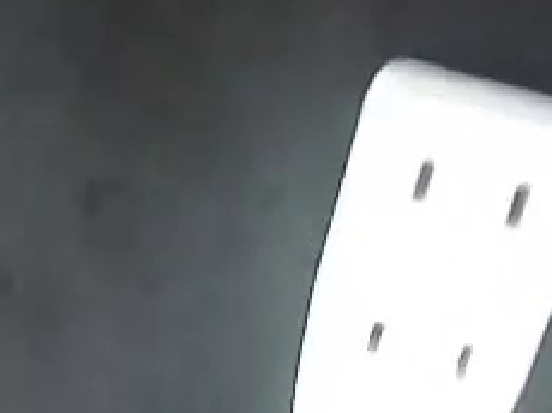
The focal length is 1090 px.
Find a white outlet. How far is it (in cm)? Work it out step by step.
Position in the image: (471, 186)
Opposite edges: (322, 253), (551, 315)
Apparent size = √((551 − 322)² + (315 − 253)²) = 237 px
True size ≈ 3.2 cm
Distance from the camera = focal length × true size / apparent size = 1090 × 3.2 / 237 = 14.7 cm
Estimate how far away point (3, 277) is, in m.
0.175
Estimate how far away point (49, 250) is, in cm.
17.2
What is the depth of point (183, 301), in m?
0.172
